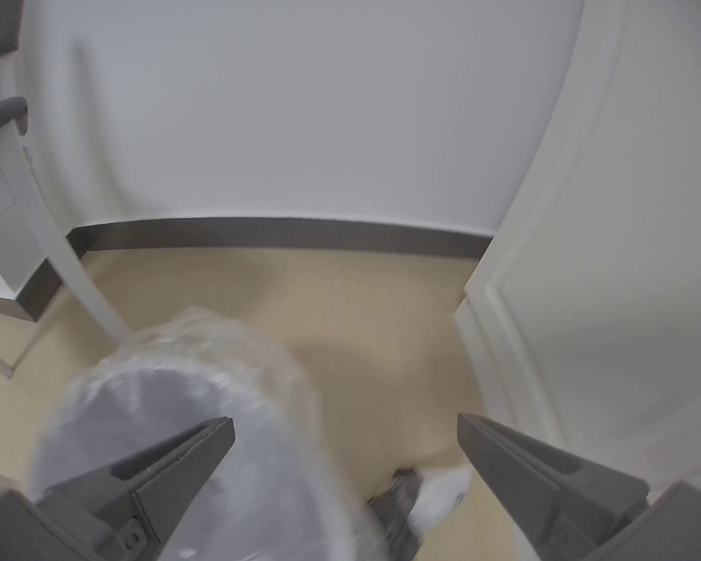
What's the depth to the point at x=518, y=231 (centimeters)? Answer: 32.0
Is the point at x=251, y=226 out past 140 centimetres from the camera? Answer: no
What is the distance between the camera and the point at x=438, y=458 (centimeters)? Answer: 30.7
Q: distance between the point at x=438, y=458 and the point at x=251, y=226 (centimeters)? Answer: 61.0
Say whether the point at x=122, y=242 is located less than 20 centimetres from the camera that shot this. Answer: no
From the camera, how far is the point at x=481, y=376 (centimeters)? Answer: 40.3
I want to know how far the point at x=406, y=477 is from the camera. Give it in centimeters. Answer: 25.7
How far apart are the point at x=406, y=477 and the point at x=481, y=376 in real space, point to point (centimeters)? Answer: 23.9
